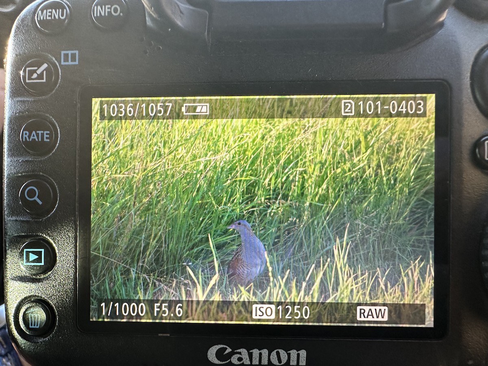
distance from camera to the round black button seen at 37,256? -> I'd estimate 3.9 inches.
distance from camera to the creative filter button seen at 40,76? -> I'd estimate 3.9 inches.
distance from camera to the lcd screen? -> I'd estimate 3.8 inches.
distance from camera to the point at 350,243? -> I'd estimate 3.8 inches.
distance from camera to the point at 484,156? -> I'd estimate 3.7 inches.
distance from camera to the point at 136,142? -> I'd estimate 3.9 inches.
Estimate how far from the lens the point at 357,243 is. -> The camera is 3.8 inches from the point at 357,243.
